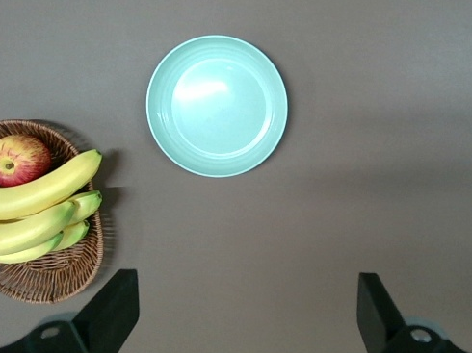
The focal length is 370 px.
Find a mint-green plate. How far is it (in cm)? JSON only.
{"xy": [217, 95], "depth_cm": 53.9}
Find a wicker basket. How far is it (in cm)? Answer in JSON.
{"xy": [52, 278], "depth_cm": 57.5}
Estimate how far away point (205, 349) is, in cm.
60.7
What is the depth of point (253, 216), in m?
0.57
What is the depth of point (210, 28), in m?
0.53
